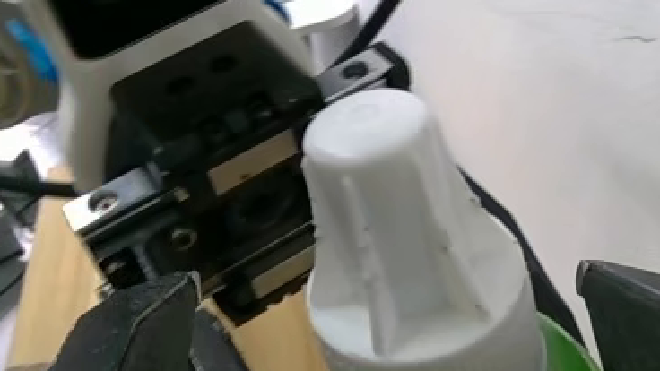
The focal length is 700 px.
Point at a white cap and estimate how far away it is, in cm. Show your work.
Pixel: (422, 303)
Endpoints: (309, 311), (514, 238)
Apparent size = √((514 − 309)² + (311 − 238)²) = 218 px
Real size ≈ 2.7 cm
Depth = focal length × real size / apparent size = 700 × 2.7 / 218 = 8.7 cm
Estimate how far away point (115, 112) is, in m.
0.15
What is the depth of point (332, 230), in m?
0.09
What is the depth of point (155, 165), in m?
0.14
